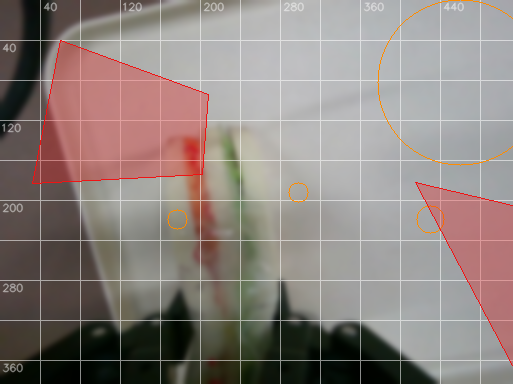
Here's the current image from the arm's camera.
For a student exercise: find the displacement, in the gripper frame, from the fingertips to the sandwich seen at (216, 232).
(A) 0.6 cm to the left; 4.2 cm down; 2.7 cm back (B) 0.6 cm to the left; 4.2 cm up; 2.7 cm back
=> B
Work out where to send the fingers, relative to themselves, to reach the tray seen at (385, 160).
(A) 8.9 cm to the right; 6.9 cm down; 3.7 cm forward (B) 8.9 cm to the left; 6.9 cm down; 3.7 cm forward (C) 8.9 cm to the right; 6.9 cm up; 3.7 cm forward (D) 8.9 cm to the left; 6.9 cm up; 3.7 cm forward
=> C
